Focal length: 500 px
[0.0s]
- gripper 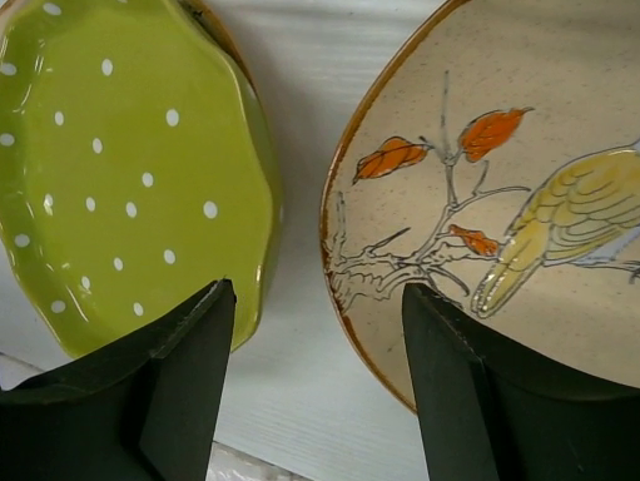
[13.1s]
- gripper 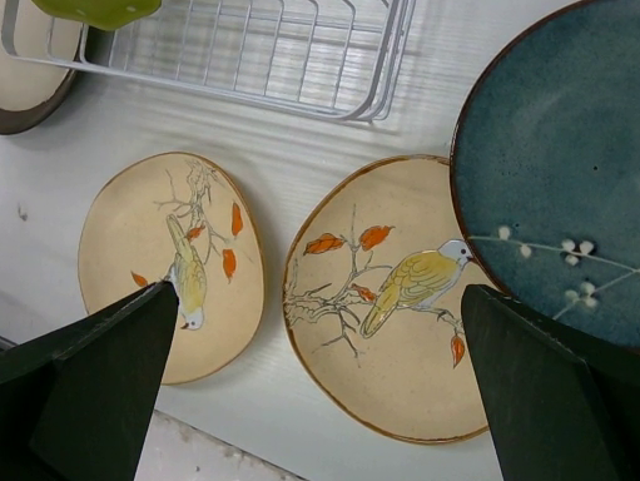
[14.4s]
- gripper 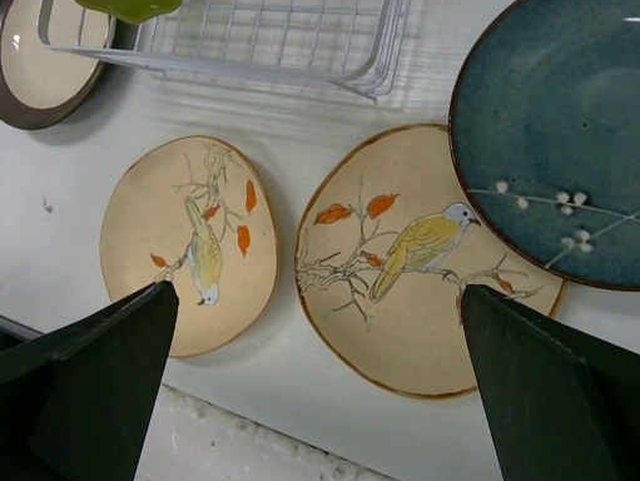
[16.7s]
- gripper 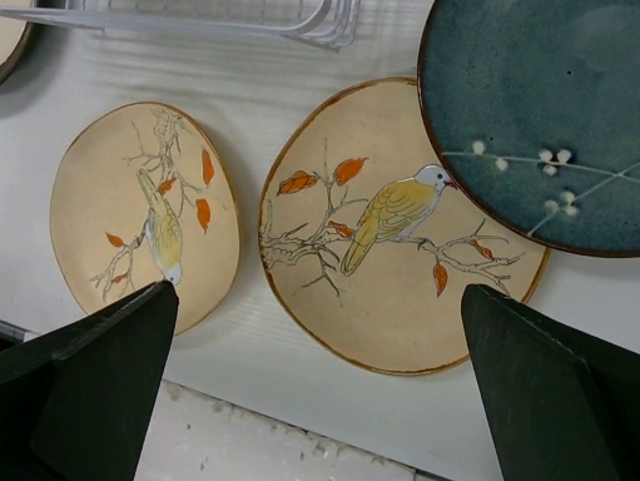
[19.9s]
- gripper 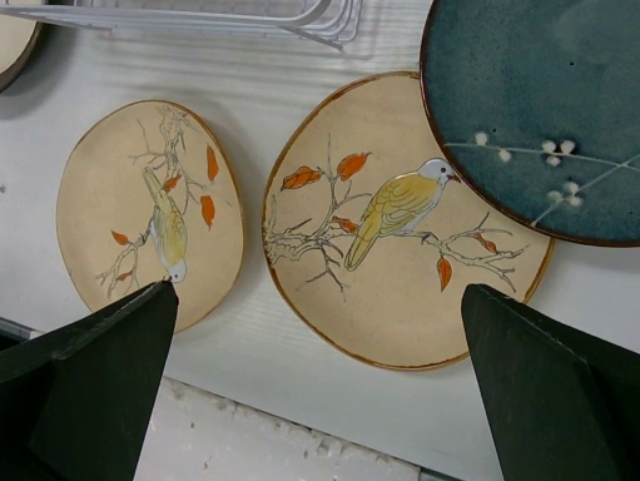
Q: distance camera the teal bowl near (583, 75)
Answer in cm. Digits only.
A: 28.6
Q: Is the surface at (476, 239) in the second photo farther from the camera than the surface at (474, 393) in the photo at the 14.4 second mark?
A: no
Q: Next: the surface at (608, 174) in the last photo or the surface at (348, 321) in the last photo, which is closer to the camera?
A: surface at (608, 174) in the last photo
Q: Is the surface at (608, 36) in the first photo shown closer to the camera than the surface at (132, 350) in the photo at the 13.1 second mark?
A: no
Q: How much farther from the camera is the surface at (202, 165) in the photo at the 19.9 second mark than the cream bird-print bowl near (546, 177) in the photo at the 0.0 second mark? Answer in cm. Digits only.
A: 22.2
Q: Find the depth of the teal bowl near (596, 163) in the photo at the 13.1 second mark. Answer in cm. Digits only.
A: 30.3
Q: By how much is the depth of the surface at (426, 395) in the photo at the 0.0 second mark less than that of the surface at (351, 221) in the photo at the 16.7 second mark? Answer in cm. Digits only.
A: 24.3
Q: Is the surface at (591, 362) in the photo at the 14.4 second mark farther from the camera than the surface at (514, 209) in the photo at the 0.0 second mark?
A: no
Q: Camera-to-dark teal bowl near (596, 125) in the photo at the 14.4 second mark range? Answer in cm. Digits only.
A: 32.2
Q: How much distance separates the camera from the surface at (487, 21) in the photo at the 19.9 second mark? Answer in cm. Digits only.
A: 29.2
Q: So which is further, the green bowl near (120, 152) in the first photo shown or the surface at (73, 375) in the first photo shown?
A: green bowl near (120, 152) in the first photo shown
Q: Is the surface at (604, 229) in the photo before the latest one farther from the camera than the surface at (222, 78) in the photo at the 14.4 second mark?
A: no
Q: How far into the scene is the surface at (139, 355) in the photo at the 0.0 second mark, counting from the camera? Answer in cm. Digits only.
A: 8.9
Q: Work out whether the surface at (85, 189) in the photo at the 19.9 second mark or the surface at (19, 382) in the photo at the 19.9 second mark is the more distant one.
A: surface at (85, 189) in the photo at the 19.9 second mark
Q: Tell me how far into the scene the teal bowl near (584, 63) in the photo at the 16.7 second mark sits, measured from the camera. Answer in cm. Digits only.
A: 28.5
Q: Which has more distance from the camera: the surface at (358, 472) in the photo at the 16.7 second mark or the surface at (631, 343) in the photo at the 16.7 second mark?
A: surface at (358, 472) in the photo at the 16.7 second mark
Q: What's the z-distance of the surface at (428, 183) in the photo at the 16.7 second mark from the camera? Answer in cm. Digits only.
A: 33.9
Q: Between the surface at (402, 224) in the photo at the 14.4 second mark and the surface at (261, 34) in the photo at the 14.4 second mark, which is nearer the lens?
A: surface at (402, 224) in the photo at the 14.4 second mark
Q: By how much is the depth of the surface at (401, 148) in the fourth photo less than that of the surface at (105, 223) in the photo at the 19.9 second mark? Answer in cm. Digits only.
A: 10.9
